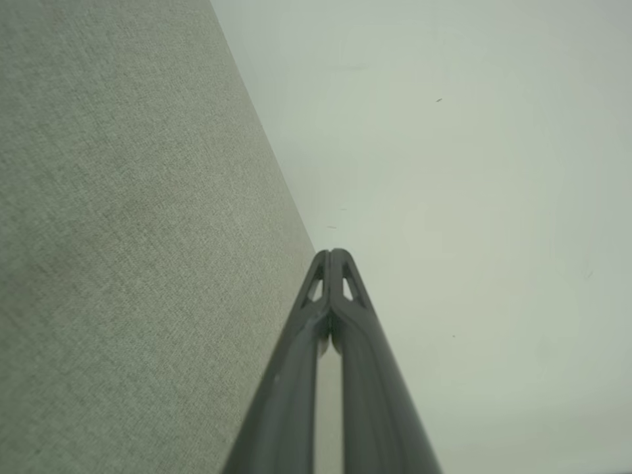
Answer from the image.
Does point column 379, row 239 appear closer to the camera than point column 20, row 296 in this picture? no
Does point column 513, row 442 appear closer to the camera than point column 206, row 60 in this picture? no
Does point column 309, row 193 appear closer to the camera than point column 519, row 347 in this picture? yes
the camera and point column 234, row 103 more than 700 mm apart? no
